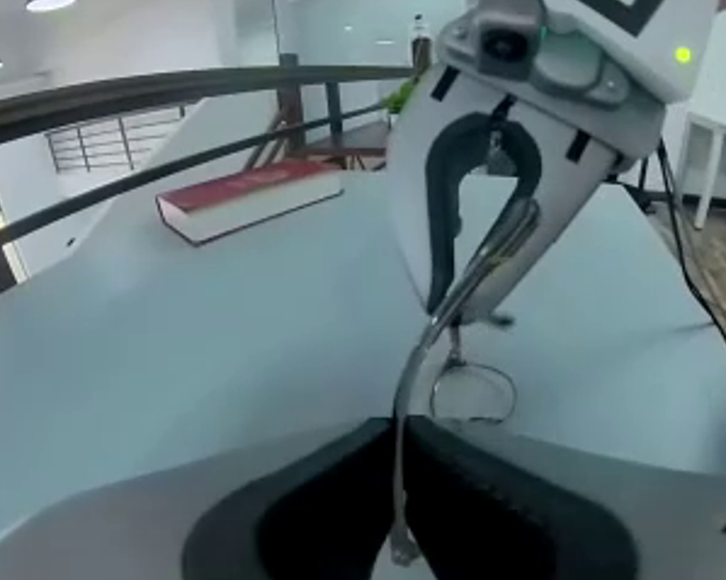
Query: the depth at the point at (477, 78)? Answer in millimetres.
Result: 136 millimeters
Query: depth of the point at (496, 91)
Answer in millimetres.
Result: 134 millimeters
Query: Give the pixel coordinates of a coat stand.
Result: No coat stand visible
Query: is there a red book here
Yes or no?
Result: Yes
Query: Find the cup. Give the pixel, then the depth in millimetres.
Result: No cup in view
